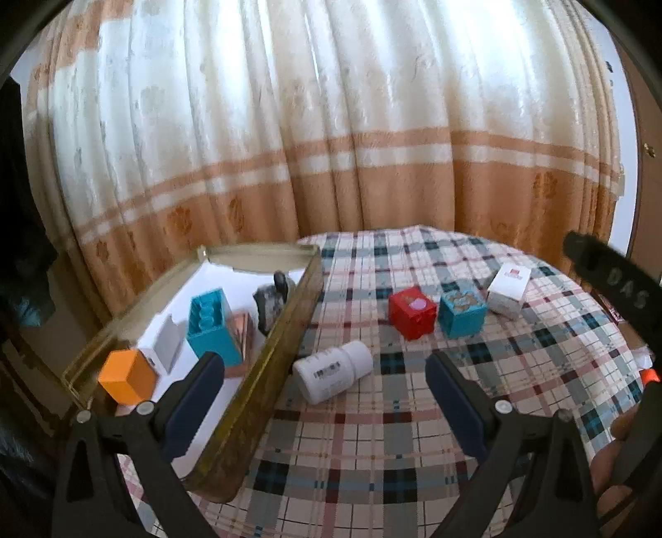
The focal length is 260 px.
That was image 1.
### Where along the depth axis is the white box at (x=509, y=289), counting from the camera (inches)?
about 8.5 inches

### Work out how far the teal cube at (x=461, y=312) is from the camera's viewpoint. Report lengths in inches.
about 7.8 inches

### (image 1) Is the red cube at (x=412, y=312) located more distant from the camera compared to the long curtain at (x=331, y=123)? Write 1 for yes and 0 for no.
0

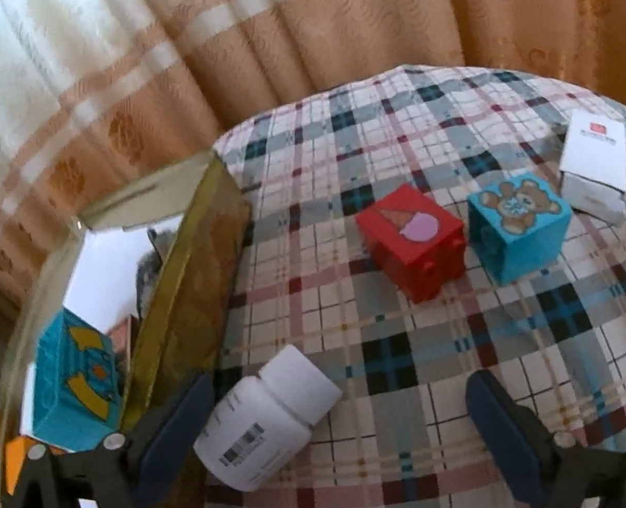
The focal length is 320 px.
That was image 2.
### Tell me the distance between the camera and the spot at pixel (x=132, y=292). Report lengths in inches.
about 8.2 inches

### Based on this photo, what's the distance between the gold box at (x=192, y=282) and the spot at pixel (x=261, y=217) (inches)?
about 3.4 inches

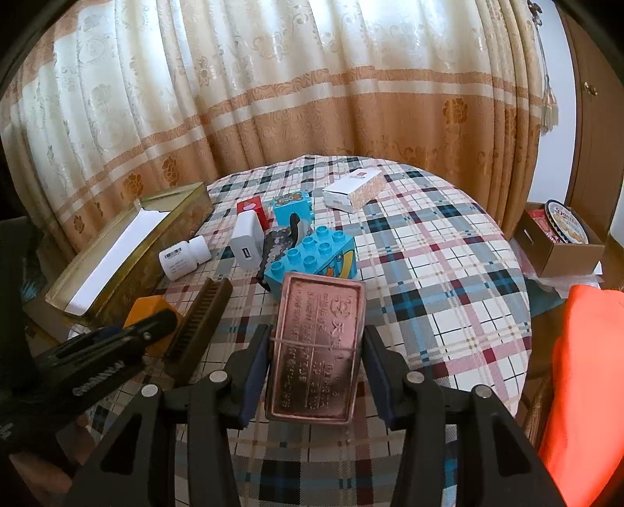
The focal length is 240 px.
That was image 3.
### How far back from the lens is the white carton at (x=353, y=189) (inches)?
about 10.2 inches

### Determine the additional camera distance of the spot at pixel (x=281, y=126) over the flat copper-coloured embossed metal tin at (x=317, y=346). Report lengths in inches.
about 13.8 inches

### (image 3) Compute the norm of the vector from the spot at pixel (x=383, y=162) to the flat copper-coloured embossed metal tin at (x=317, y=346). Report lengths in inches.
about 13.9 inches

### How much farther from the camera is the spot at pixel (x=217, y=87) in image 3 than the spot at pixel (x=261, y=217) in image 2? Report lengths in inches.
6.8 inches

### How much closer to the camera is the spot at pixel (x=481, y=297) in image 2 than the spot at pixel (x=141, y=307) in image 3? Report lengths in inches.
1.3 inches

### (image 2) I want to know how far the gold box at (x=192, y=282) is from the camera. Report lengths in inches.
about 5.8 inches

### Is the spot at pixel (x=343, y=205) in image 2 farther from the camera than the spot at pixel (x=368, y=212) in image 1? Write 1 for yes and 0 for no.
0

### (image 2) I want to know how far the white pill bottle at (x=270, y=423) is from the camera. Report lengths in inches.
about 3.8 inches

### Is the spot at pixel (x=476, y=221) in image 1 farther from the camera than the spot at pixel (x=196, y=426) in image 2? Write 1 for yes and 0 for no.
1

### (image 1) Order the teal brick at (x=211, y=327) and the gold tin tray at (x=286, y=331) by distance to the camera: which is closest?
the teal brick

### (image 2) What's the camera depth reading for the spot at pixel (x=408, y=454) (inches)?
about 3.8 inches

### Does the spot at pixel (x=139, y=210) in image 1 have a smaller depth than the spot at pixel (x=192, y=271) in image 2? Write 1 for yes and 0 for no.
0

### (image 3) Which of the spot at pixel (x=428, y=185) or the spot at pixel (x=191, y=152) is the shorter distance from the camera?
the spot at pixel (x=428, y=185)

